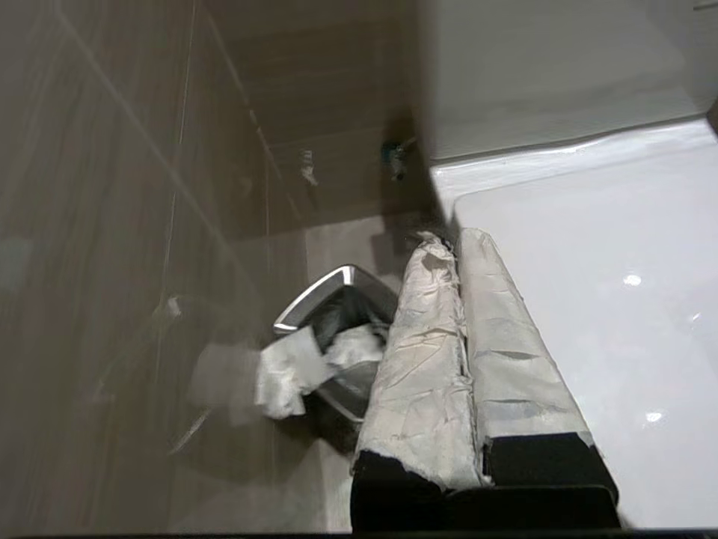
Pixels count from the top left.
Question: What is the distance between the camera and point (137, 159)? Report lengths in inches.
Answer: about 17.4 inches

Question: I want the one farther from the camera, point (599, 412) or point (57, 212).
Answer: point (599, 412)

Question: Need to know the nearer one: point (247, 451) or point (609, 398).
Answer: point (609, 398)

Question: How distant is point (609, 398) from point (247, 451)? Report lengths in inches.
Answer: about 16.0 inches

Question: camera to point (399, 188) distance pls
Report lengths in inches.
Answer: about 44.2 inches

Question: Camera distance of point (166, 40)? Report lengths in inches.
Answer: about 21.9 inches

Question: I'm wondering how far point (166, 40) is from point (599, 412). Report lengths in inches.
Answer: about 23.8 inches

